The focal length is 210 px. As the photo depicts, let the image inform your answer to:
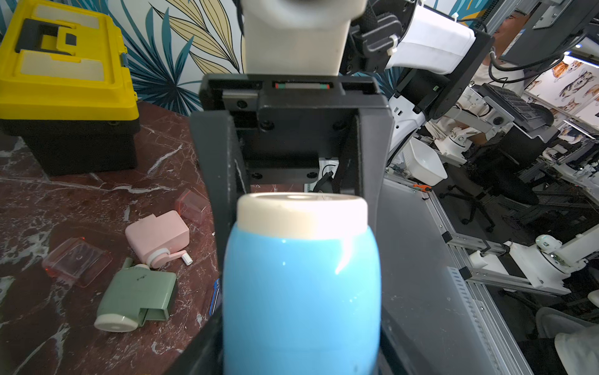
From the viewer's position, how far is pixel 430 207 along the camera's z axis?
2.664ft

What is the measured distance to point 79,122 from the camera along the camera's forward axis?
0.350 meters

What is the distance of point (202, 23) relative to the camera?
1.819ft

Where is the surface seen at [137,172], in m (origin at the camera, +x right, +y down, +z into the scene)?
(-0.367, -0.029, 0.476)

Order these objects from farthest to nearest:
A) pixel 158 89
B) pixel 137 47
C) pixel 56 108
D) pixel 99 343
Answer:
pixel 158 89 → pixel 137 47 → pixel 56 108 → pixel 99 343

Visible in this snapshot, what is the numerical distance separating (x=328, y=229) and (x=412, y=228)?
29.10 inches

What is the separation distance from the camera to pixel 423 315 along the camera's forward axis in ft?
1.619

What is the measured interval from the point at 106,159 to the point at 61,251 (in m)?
0.185

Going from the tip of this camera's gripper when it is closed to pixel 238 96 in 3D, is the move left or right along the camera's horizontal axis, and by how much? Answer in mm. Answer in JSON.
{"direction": "left", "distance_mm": 32}

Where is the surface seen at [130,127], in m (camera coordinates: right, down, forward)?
(-0.318, -0.103, 0.395)

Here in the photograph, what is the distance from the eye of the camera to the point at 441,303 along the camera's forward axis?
20.98 inches

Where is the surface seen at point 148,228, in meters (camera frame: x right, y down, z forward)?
(-0.254, 0.067, 0.354)

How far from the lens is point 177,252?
0.382 m

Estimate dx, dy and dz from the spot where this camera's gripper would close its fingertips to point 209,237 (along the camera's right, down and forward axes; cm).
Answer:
(-18.7, 5.0, 34.4)

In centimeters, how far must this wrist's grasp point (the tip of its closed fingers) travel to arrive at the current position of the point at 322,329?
4.2

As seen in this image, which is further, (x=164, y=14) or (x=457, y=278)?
(x=457, y=278)

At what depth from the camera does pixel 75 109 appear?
0.336m

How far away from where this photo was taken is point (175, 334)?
1.060 ft

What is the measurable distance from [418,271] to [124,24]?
1014 mm

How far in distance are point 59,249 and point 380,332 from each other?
1.515 feet

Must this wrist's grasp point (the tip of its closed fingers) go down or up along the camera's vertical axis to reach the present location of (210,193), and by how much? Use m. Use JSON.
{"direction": "up", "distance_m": 0.047}

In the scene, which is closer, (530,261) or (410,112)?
(410,112)

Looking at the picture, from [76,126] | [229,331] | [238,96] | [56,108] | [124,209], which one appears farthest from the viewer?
[124,209]

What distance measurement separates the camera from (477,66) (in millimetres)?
311

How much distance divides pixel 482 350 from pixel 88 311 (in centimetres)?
77.8

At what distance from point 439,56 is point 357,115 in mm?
273
